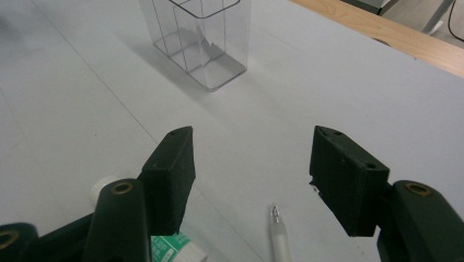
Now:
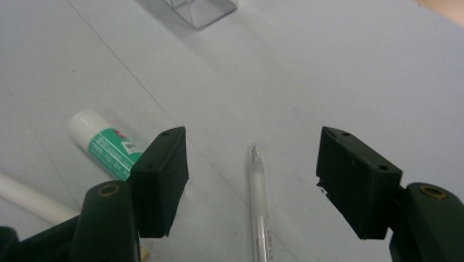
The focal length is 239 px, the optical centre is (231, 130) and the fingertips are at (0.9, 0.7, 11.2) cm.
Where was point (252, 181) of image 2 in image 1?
[275, 243]
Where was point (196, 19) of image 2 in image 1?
[209, 81]
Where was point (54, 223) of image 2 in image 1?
out of view
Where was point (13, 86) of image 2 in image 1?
[38, 152]
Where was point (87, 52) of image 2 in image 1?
[108, 117]
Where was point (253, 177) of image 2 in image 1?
[276, 239]
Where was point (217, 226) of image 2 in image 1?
out of view
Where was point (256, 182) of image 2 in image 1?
[279, 244]
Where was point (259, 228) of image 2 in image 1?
out of view
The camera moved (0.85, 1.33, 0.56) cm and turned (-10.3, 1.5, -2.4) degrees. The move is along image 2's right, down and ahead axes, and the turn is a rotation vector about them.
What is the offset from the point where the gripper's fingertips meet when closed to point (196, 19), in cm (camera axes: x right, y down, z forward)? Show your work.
Same point in image 1: (209, 81)
Lens distortion: small, but there's too little parallax to triangulate reliably
Depth by eye ≈ 24.4 cm
Right of the camera ≈ -3.6 cm
Down from the camera ≈ -11.5 cm
From the fingertips = (right, down, depth) - fingertips = (-3.6, -11.5, 24.4) - (0.9, 0.7, 11.2) = (-4.5, -12.2, 13.2) cm
Between the fingers? no
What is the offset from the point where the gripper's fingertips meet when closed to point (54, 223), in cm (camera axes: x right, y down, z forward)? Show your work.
Same point in image 1: out of view, so can't triangulate
Depth by eye ≈ 15.9 cm
Right of the camera ≈ -12.0 cm
Down from the camera ≈ 6.3 cm
From the fingertips = (right, down, depth) - fingertips = (-12.0, 6.3, 15.9) - (0.9, 0.7, 11.2) = (-12.9, 5.6, 4.7) cm
Between the fingers? no
